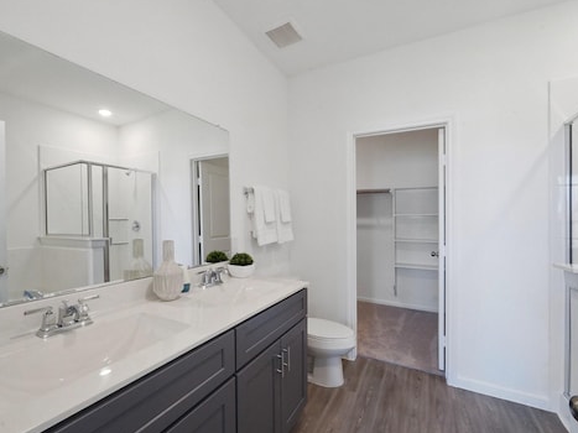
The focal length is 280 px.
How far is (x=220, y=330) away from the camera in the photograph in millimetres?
979

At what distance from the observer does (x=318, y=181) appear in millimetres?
2673

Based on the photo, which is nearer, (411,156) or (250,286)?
(250,286)

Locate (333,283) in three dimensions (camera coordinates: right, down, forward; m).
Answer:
(0.39, 0.63, 2.60)

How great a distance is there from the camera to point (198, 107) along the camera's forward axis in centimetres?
171

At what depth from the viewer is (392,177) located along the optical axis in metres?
3.93

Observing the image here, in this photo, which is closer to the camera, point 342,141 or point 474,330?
point 474,330

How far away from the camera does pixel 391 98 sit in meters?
2.44

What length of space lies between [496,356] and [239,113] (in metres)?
2.56

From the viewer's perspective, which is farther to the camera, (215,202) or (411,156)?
(411,156)

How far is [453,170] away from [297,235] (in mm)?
1371

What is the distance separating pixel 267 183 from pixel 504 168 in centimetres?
171

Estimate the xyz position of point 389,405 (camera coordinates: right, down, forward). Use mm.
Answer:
(663, 1282, 1912)

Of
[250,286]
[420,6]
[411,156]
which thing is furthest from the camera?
[411,156]

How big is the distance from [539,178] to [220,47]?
2.30 m

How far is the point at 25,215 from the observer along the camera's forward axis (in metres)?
0.93

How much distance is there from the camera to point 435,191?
3712 mm

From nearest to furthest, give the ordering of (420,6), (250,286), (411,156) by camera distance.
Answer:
1. (250,286)
2. (420,6)
3. (411,156)

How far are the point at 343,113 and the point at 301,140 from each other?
1.46 feet

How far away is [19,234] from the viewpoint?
0.91 metres

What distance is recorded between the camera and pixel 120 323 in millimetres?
1037

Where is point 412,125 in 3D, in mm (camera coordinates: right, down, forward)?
(963, -715, 2355)

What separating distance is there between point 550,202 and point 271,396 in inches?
83.7
